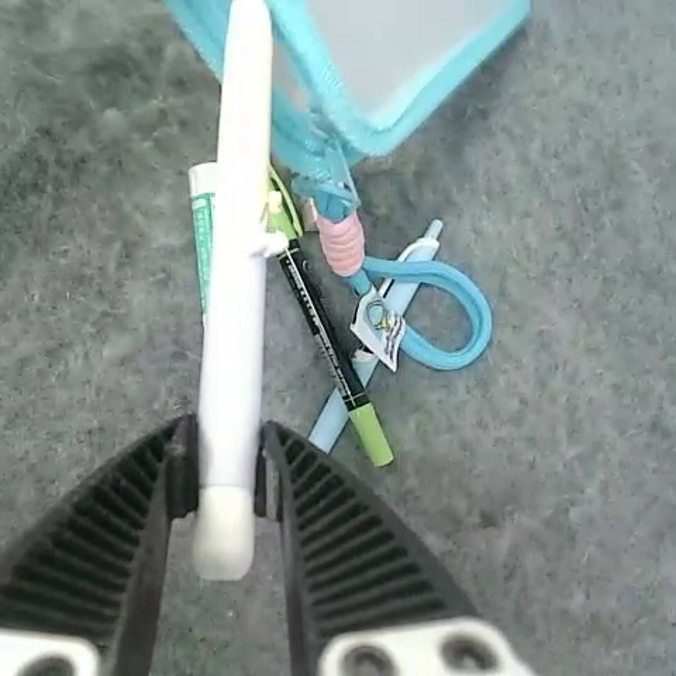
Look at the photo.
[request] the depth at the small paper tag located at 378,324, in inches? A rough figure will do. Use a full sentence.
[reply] The depth of the small paper tag located at 378,324 is 11 inches.
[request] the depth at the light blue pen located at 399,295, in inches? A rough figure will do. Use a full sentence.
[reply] The depth of the light blue pen located at 399,295 is 11 inches.
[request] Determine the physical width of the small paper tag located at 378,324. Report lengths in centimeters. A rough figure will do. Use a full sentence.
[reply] For the small paper tag located at 378,324, the width is 3 centimeters.
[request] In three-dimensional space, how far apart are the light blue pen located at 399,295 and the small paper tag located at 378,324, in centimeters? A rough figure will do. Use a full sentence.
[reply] The direct distance between the light blue pen located at 399,295 and the small paper tag located at 378,324 works out to 2 centimeters.
